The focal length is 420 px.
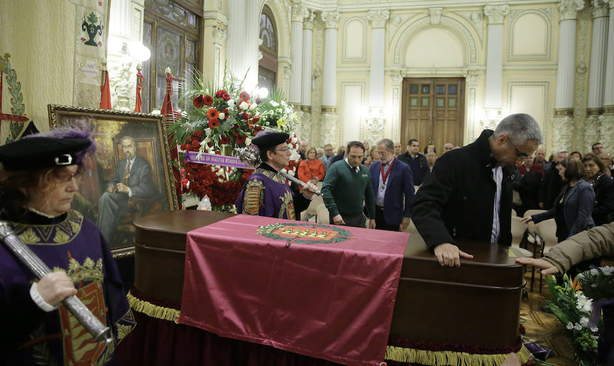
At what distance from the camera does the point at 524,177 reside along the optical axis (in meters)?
7.57

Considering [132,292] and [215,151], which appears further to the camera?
[215,151]

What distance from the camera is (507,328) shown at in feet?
5.86

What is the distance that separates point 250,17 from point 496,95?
8.19 meters

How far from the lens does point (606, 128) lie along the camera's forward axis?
38.6 ft

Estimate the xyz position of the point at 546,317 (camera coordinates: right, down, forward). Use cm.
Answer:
(236, 132, 413)

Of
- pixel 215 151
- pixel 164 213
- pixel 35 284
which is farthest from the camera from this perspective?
pixel 215 151

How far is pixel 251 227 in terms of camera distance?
2328mm

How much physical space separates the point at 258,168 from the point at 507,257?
1720mm

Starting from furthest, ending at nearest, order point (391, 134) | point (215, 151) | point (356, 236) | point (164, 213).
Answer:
point (391, 134) > point (215, 151) > point (164, 213) > point (356, 236)

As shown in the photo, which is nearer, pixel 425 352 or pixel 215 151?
pixel 425 352

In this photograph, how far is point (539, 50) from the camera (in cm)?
1297

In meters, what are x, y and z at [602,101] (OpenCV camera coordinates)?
(8.60, -2.37, 12.20)

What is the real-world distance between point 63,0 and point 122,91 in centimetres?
215

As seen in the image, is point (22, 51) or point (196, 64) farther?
point (196, 64)

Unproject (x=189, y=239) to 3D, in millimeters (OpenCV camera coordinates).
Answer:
(-608, 291, 2168)

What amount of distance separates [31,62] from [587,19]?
48.7ft

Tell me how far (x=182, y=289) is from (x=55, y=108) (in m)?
1.23

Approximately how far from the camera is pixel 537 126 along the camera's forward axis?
2150 millimetres

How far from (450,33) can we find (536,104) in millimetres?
3474

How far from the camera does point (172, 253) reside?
2.23 metres

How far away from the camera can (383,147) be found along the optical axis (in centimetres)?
521

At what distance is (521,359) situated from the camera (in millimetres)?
1835
